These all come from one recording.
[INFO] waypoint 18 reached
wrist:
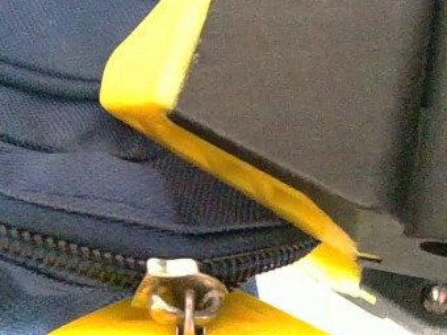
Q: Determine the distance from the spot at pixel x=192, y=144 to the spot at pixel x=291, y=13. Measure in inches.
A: 1.0
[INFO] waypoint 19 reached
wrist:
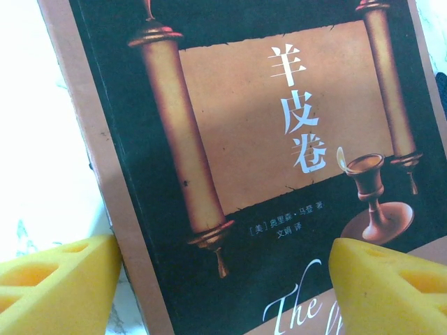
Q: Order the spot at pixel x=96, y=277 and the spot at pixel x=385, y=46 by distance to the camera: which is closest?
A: spot at pixel x=96, y=277
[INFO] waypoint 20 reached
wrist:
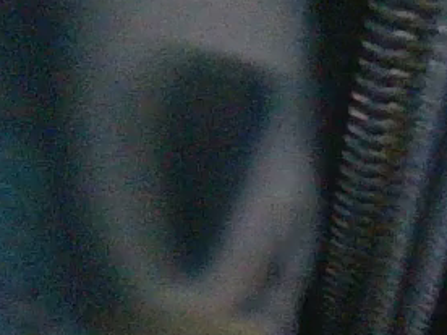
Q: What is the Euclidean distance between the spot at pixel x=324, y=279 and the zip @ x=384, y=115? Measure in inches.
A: 1.0
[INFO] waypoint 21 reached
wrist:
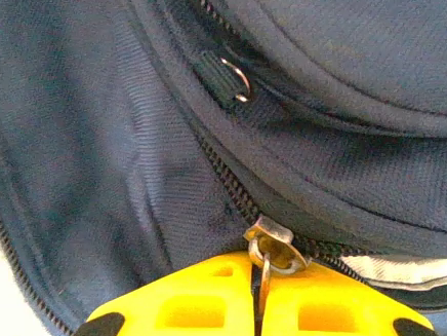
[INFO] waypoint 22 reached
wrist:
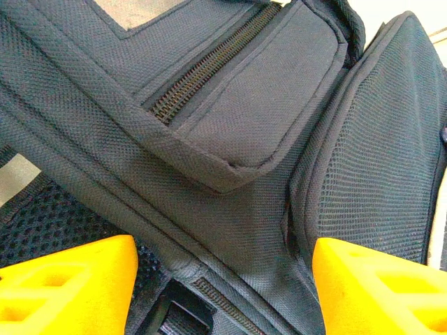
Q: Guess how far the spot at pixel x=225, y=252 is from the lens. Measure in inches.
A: 4.0
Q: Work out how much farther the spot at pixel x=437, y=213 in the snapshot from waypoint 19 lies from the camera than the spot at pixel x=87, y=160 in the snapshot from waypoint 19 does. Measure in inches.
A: 1.3
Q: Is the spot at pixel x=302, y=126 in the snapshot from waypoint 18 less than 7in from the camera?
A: Yes
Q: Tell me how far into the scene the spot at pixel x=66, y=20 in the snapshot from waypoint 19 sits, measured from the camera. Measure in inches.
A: 3.1
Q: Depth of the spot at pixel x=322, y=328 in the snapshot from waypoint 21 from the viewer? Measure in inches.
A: 2.8
